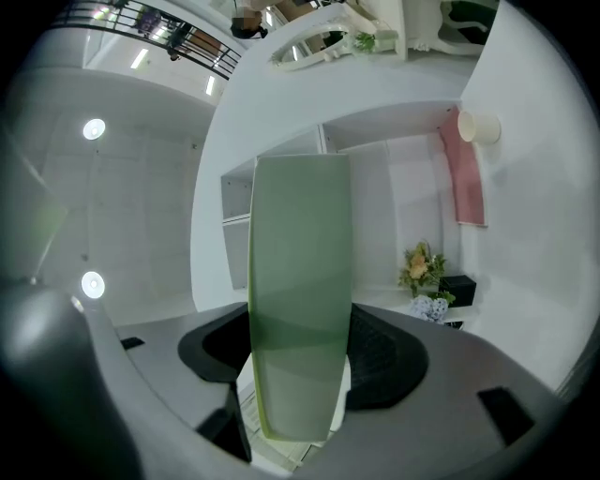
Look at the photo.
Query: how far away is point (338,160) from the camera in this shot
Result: around 3.0 in
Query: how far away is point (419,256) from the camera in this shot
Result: around 17.8 in
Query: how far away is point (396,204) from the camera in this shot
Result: around 21.5 in
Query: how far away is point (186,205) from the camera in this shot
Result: around 142.1 in
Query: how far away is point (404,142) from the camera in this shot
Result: around 19.1 in
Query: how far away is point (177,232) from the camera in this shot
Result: around 131.6 in
